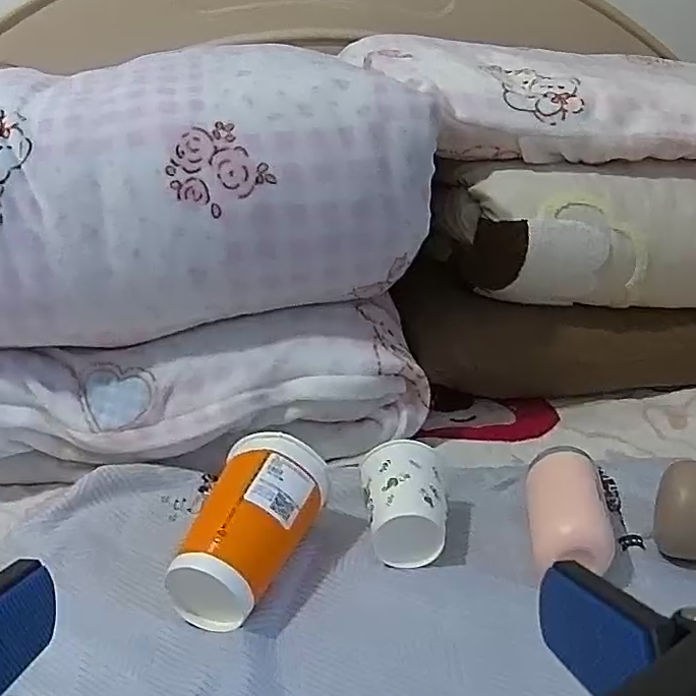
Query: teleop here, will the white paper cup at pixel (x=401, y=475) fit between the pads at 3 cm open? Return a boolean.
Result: False
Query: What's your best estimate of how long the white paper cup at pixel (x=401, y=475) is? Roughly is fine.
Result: I'd say 10 cm.
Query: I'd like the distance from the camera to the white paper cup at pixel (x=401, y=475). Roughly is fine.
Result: Roughly 56 cm from the viewpoint.
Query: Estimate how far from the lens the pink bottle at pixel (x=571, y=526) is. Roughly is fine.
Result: Close to 50 cm.
